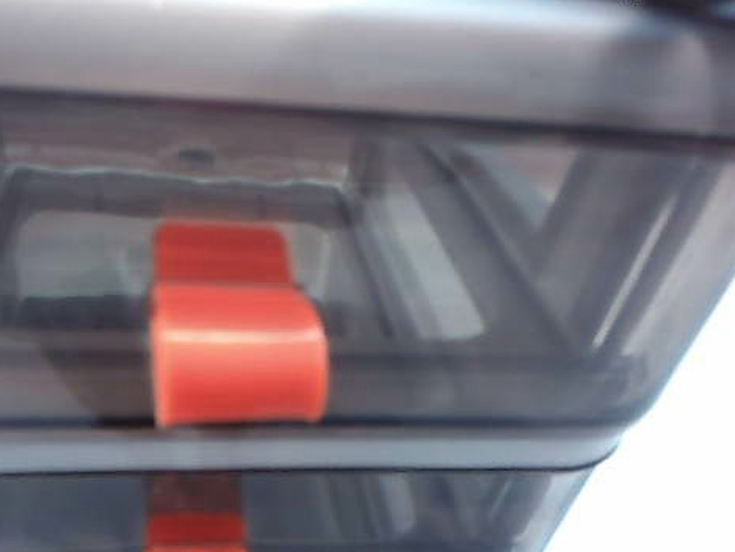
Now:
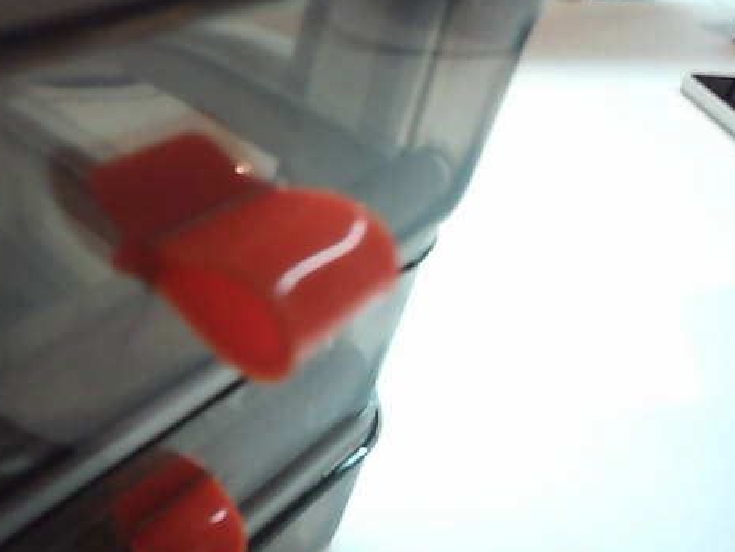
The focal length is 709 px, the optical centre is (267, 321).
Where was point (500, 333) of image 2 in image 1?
[680, 522]
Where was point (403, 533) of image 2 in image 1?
out of view
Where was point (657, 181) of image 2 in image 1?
out of view
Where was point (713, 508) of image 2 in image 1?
out of view
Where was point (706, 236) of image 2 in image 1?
out of view
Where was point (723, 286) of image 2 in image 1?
out of view
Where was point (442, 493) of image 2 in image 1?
out of view
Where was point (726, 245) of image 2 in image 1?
out of view
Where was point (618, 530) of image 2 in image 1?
out of view
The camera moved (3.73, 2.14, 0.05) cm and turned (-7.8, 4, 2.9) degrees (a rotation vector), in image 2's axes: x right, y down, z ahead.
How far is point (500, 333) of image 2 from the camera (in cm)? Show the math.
In image 1: (680, 522)
Lens distortion: small
With the camera's turn undone = (680, 522) rotated by (7.8, -4, -2.9) degrees = (613, 397)
Parallax in x = 613 − 500 = 113 px
Pixels from centre = 613 − 267 = 346 px
Depth = (focal length × move right − pixels from centre × move ahead) / parallax = (709 × 3.73 − 346 × 0.05) / 113 = (2644.57 − 17.3) / 113 = 2627.27 / 113 = 23.3 cm
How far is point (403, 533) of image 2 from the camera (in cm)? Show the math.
In image 1: out of view, so can't triangulate
Depth ≈ 17.9 cm
